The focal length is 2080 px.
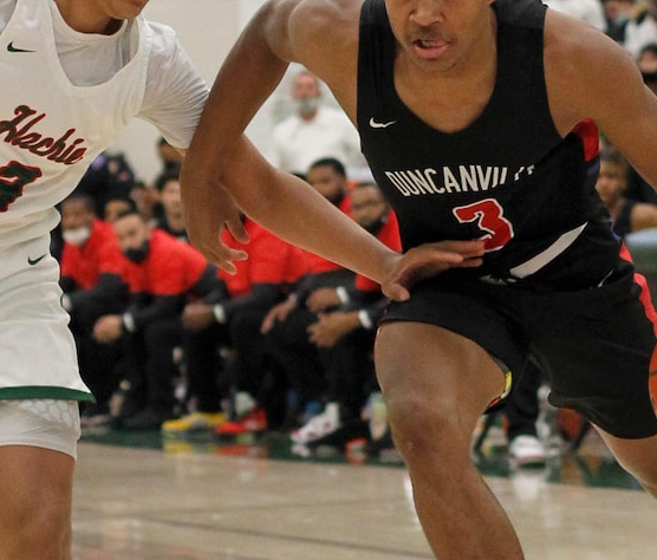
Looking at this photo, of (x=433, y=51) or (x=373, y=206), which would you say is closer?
(x=433, y=51)

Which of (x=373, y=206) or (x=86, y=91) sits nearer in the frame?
(x=86, y=91)

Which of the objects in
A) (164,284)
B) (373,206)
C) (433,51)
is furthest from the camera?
(164,284)

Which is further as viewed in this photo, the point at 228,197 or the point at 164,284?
the point at 164,284

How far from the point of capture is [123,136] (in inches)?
737

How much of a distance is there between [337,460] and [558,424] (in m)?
1.24

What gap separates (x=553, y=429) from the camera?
36.7ft

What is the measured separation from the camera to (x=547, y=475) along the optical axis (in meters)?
9.82

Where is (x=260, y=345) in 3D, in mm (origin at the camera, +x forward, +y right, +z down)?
(12284, -402, 388)

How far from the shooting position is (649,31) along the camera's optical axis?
629 inches

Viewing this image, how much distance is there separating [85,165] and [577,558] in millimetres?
3347

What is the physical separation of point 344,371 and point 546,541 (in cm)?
392

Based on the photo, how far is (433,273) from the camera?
4298mm

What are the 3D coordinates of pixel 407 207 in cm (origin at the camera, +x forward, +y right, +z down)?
(431, 16, -15)

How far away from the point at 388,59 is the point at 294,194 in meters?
0.48

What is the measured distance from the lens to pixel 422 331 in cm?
417

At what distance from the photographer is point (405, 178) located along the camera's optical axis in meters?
4.24

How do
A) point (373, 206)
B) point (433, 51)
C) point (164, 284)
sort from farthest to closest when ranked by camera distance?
point (164, 284) > point (373, 206) > point (433, 51)

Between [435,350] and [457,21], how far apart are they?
64 centimetres

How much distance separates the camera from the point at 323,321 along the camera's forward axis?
11.2 meters

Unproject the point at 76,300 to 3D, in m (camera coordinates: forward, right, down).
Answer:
(13.99, -1.70, 0.14)

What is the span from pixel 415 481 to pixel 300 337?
310 inches

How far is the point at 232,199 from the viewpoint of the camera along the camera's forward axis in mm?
4515
